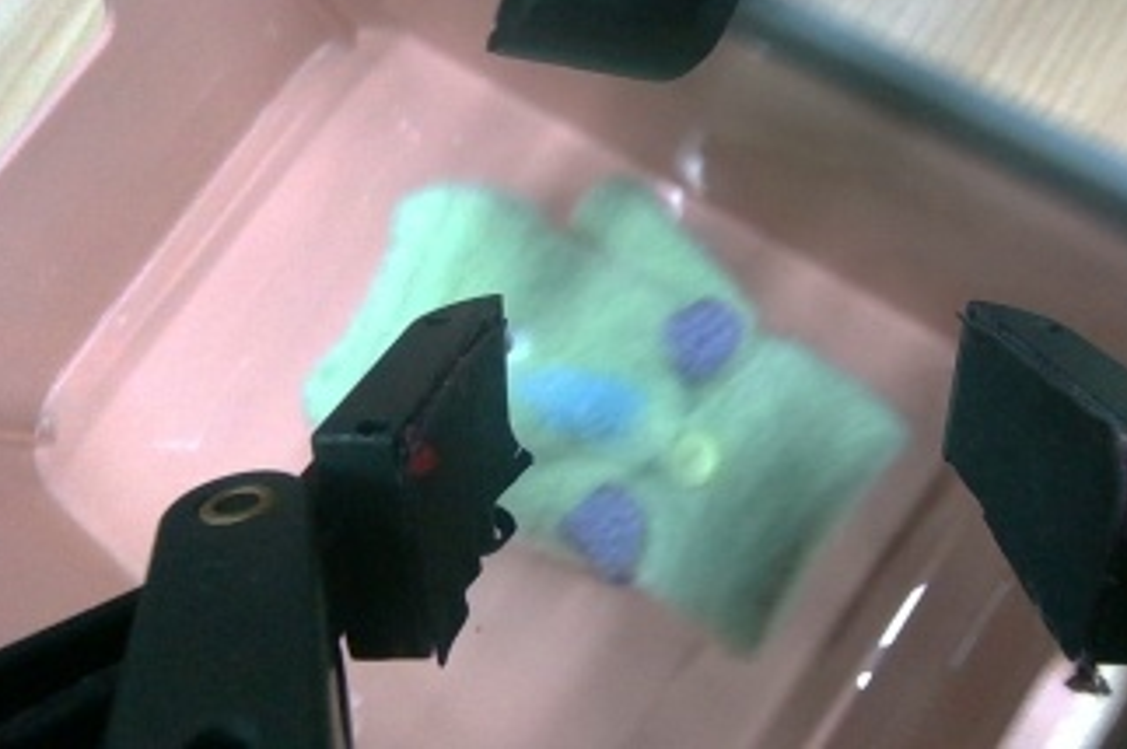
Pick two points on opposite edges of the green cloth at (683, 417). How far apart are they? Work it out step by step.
Real size ≈ 10.8 cm
Opposite edges: (390, 252), (844, 508)
Size in the image = sqrt((844 - 390)^2 + (508 - 252)^2) = 521 px
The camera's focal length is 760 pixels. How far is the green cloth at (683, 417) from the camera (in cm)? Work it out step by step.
Depth = focal length * real size / size in the image = 760 * 10.8 / 521 = 15.8 cm
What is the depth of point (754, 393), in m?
0.15
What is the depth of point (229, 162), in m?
0.24
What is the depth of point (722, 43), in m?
0.13
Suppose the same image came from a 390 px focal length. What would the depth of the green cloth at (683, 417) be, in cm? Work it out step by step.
Depth = focal length * real size / size in the image = 390 * 10.8 / 521 = 8.1 cm
